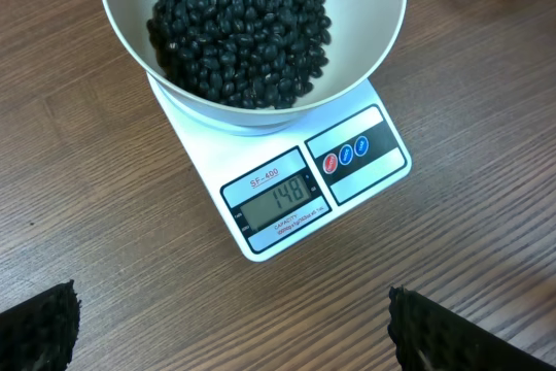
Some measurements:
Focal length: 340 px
[INFO] fingertip approach distance the white scale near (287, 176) (centimeters): 15.5
[INFO] Wrist image vertical direction from the gripper's centerline for the white bowl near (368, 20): up
[INFO] depth reading for the white bowl (centimeters): 21.0
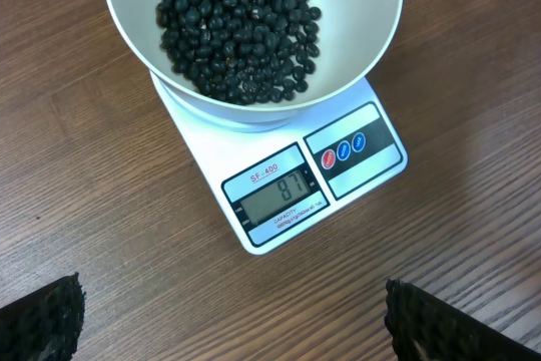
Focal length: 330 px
[INFO] fingertip approach distance the white scale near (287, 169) (centimeters): 15.6
[INFO] Wrist image vertical direction from the gripper's centerline for the white bowl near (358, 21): up
[INFO] depth reading for the white bowl (centimeters): 21.9
